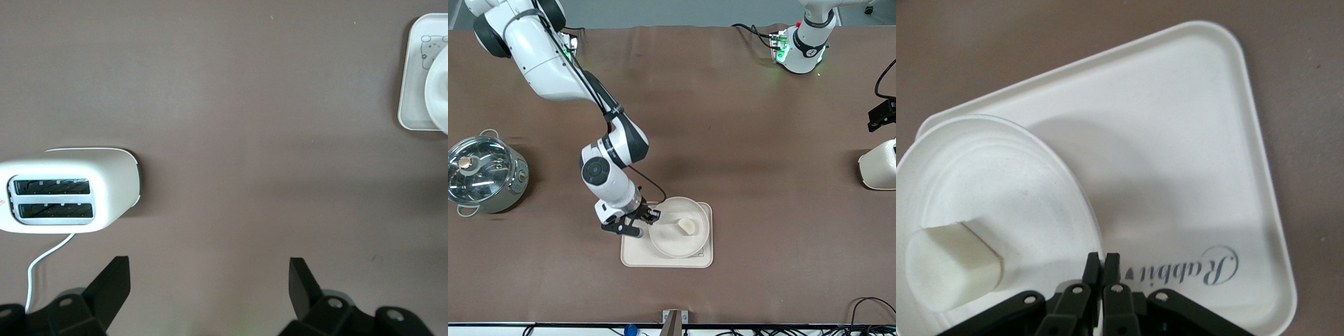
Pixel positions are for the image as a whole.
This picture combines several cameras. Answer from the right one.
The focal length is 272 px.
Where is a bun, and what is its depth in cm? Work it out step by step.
Location: (949, 270)
Endpoints: (939, 227), (966, 303)
Apparent size = √((966 - 939)² + (303 - 227)²) = 81 px
True size ≈ 5.6 cm
Distance from the camera = focal length · true size / apparent size = 272 · 5.6 / 81 = 18.8 cm
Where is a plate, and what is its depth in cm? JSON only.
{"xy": [1001, 182], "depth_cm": 19.1}
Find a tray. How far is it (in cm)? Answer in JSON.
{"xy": [1176, 174], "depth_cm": 20.1}
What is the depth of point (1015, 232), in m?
0.195
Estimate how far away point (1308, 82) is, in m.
0.177
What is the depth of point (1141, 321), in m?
0.107
